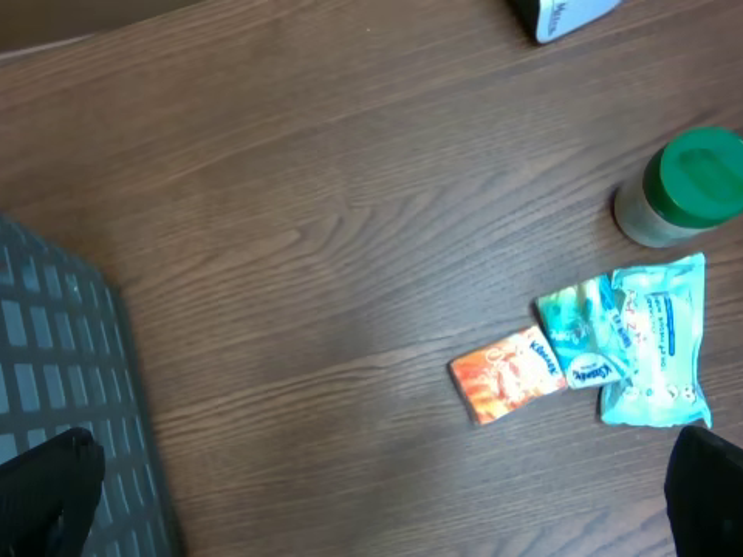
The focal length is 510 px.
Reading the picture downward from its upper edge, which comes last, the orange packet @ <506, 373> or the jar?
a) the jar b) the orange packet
b)
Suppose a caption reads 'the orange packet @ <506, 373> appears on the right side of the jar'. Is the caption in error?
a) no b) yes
b)
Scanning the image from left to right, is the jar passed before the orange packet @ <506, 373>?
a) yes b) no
b)
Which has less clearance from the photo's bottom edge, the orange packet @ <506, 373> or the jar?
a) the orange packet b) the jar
a)
